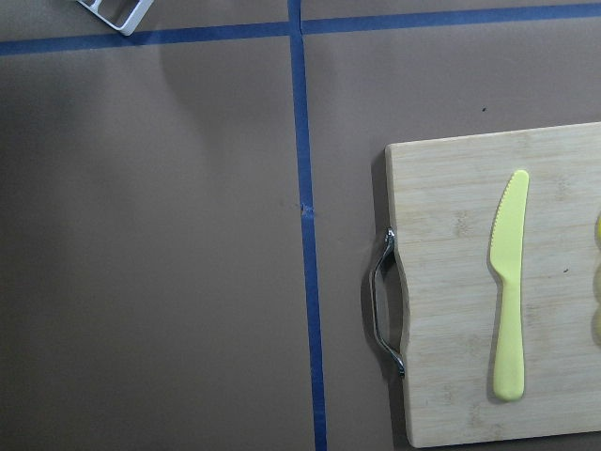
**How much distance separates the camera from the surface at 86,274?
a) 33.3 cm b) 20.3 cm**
a

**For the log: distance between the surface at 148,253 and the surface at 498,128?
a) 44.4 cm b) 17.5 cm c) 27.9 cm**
c

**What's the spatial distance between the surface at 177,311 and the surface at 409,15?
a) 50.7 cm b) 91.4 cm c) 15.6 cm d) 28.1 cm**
d

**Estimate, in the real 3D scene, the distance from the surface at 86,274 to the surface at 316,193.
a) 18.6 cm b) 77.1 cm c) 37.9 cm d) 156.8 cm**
a

